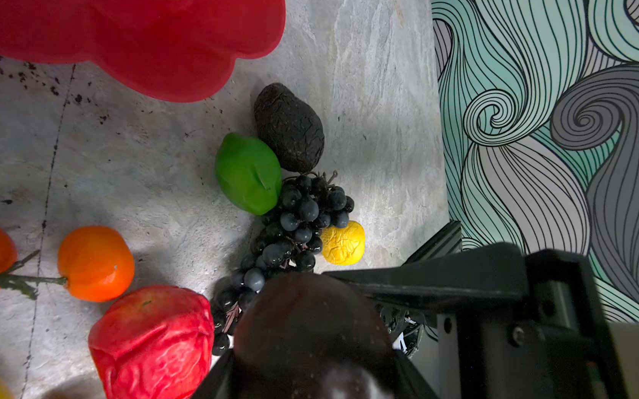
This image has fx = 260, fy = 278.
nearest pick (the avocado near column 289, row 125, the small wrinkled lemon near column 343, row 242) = avocado
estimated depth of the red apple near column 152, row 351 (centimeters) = 13.4
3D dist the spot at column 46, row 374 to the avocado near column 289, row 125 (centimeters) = 22.9
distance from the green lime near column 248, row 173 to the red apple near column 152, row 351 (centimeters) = 12.3
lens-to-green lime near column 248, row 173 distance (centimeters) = 20.1
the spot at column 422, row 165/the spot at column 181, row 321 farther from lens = spot at column 422, row 165
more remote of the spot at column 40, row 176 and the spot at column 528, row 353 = spot at column 40, row 176
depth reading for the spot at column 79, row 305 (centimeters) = 15.9
